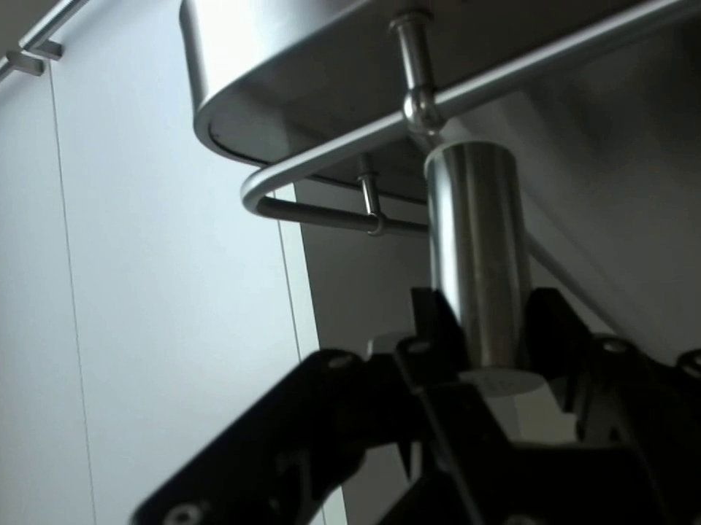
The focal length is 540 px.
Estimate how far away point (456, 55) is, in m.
0.195
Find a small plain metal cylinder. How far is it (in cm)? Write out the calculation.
Pixel: (475, 208)
Endpoints: (465, 141), (493, 394)
Span in pixels = √((493 − 465)² + (394 − 141)²) = 255 px
Real span ≈ 7.7 cm
Depth = focal length × real span / span in pixels = 540 × 7.7 / 255 = 16.3 cm
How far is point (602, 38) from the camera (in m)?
0.142
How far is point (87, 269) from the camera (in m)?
0.516
